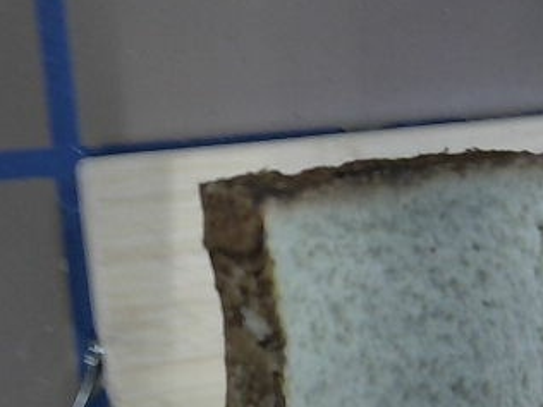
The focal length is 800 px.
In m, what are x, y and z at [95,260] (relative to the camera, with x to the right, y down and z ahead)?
(-0.065, 0.021, 0.290)

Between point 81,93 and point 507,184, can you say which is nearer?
point 507,184

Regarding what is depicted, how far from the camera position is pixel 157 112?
295 millimetres

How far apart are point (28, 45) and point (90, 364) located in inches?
4.63

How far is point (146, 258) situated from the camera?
295 millimetres

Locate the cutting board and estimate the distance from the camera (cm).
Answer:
(158, 273), 29.6 cm

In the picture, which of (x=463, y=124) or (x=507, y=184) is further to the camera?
(x=463, y=124)

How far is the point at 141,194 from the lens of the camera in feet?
0.96

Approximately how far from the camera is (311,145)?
0.31 m

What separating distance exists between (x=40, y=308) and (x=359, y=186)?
16.5 cm

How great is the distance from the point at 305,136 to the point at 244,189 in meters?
0.16

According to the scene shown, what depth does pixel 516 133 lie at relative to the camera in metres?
0.34

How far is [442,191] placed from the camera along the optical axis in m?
0.17

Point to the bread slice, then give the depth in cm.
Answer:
[408, 361], 16.7 cm

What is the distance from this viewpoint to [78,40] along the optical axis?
0.28m

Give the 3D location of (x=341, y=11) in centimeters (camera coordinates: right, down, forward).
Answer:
(2.7, -7.4, 31.6)

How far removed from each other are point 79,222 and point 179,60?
0.228 feet

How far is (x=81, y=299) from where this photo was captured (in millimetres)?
290

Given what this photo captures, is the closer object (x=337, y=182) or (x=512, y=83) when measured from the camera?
(x=337, y=182)
